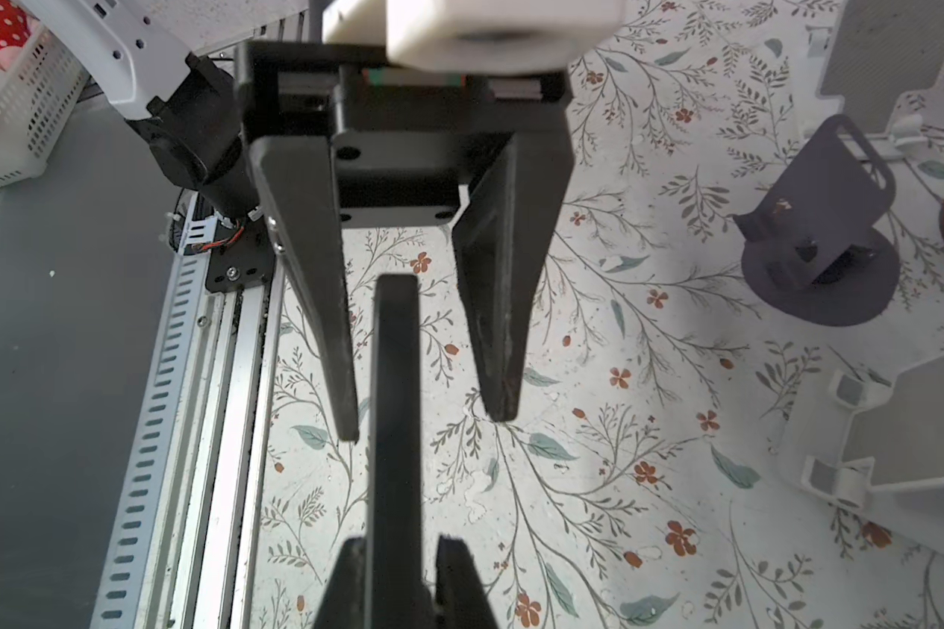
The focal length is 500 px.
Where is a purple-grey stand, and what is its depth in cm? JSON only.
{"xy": [821, 266], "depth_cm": 28.3}
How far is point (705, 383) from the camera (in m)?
0.321
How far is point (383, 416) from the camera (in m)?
0.074
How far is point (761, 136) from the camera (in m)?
0.392
